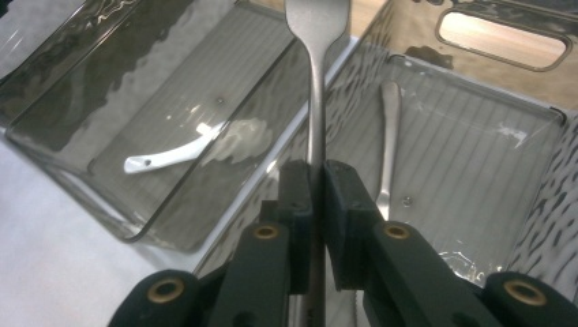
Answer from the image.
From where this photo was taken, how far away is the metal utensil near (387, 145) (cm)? 24.1 centimeters
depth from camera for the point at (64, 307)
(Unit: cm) 23.7 centimeters
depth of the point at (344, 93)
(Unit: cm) 21.6 centimeters
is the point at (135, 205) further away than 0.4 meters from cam no
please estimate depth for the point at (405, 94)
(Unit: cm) 26.1 centimeters
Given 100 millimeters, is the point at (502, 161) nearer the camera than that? no
